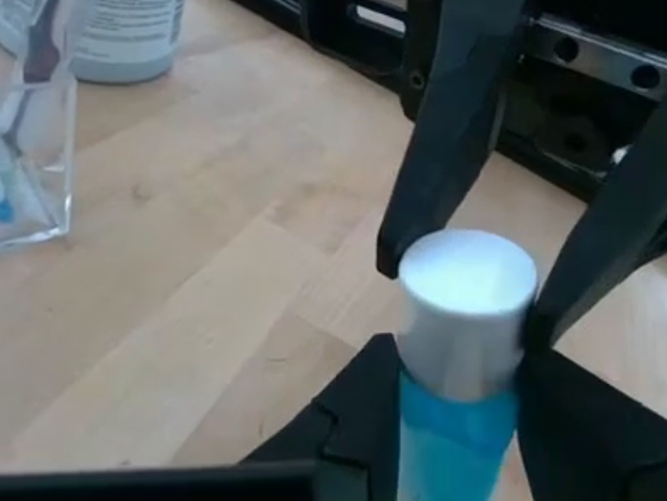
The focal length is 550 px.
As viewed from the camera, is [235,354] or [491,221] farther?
[491,221]

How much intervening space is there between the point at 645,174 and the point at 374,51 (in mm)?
104

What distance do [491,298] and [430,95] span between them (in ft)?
0.138

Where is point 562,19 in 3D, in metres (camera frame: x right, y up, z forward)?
(0.055, 0.056, 0.126)

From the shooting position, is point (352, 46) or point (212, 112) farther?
point (212, 112)

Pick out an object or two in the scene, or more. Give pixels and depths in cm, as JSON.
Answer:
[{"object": "white cap", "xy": [465, 275], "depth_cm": 8.7}]

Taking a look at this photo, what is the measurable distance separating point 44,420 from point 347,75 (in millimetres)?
362

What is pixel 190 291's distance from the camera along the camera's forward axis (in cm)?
26.4

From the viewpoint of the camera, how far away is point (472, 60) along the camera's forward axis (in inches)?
4.14

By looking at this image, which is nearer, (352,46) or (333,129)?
(352,46)

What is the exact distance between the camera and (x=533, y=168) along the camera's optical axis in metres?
0.464

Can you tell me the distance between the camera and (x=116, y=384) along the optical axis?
0.724 ft

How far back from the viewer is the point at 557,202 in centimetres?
44.2

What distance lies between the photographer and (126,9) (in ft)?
1.077

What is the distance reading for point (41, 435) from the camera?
200 millimetres

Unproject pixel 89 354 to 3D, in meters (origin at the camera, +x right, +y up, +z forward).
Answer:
(-0.094, -0.040, 0.227)

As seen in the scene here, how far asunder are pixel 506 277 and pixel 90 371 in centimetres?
18.6

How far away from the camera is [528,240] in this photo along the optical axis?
38.6 cm
